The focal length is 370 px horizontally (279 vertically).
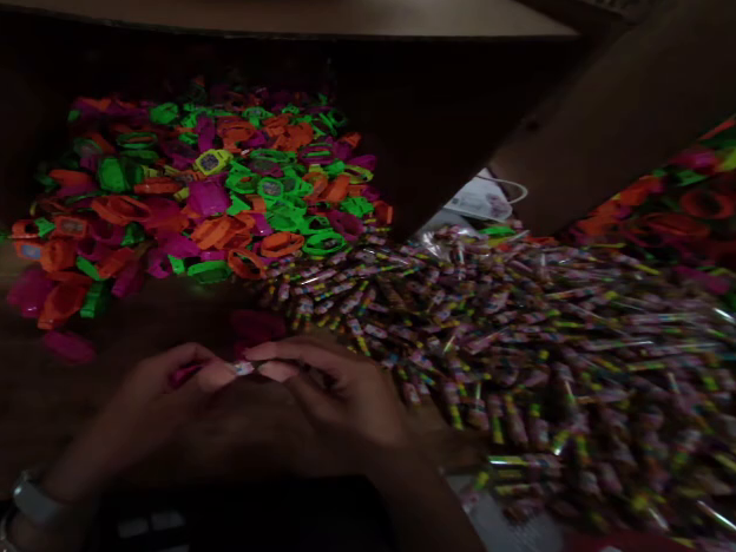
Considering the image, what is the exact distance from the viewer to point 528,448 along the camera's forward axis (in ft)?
1.52

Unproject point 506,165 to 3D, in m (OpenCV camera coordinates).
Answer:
(0.280, -0.323, 0.951)

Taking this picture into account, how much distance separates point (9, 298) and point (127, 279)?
0.440 feet

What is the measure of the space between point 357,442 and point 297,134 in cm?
54.2

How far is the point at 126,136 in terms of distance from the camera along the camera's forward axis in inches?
16.60

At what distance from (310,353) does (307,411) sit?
4.7cm

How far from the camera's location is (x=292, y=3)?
0.985 feet

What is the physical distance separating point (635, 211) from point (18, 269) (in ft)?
2.94

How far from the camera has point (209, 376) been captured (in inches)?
9.53

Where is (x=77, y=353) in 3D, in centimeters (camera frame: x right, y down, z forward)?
(-28.3, 11.3, 31.9)

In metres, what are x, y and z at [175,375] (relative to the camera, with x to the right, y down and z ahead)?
(-0.131, 0.097, 0.249)

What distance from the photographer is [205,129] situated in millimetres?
513

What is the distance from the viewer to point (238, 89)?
64.2 cm

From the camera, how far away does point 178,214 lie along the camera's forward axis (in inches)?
16.18

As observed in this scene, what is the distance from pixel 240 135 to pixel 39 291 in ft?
1.36

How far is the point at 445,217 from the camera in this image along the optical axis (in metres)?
0.72

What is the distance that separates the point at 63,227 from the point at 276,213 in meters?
0.28

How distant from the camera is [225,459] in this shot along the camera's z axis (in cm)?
33.9

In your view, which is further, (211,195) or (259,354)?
(211,195)
